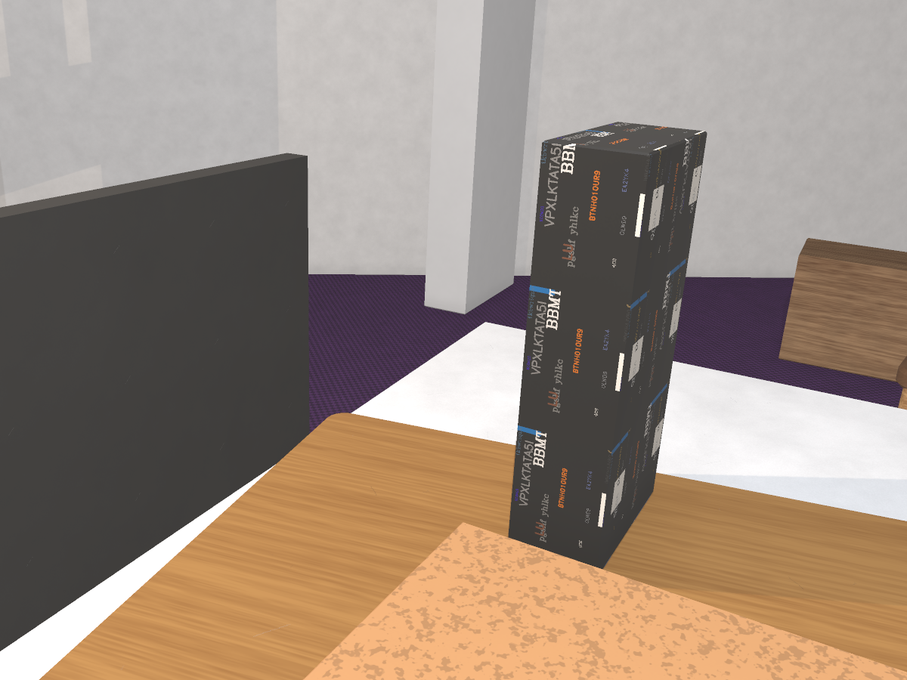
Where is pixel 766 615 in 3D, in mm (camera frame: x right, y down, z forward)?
(123, 109, 347)

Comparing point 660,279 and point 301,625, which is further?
point 660,279

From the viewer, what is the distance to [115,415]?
1.856 feet

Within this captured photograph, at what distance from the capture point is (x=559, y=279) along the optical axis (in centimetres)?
32.9

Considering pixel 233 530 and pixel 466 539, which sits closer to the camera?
pixel 466 539

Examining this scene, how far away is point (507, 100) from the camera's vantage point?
9.424 feet

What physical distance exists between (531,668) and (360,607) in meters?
0.12

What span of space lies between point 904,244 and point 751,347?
1281 mm

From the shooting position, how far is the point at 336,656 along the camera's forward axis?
0.24 metres

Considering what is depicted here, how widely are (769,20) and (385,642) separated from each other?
3.39 metres

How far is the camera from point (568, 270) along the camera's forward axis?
327 millimetres

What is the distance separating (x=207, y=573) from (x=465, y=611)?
14.0cm

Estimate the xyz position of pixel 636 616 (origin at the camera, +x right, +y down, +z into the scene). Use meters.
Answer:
(0.055, 0.082, 0.262)

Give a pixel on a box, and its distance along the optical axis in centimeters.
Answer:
(601,332), 32.8 centimeters

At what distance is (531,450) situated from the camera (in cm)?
35.7

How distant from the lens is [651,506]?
42.0 centimetres

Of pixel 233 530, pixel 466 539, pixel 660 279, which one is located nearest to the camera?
pixel 466 539

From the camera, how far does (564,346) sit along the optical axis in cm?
33.7
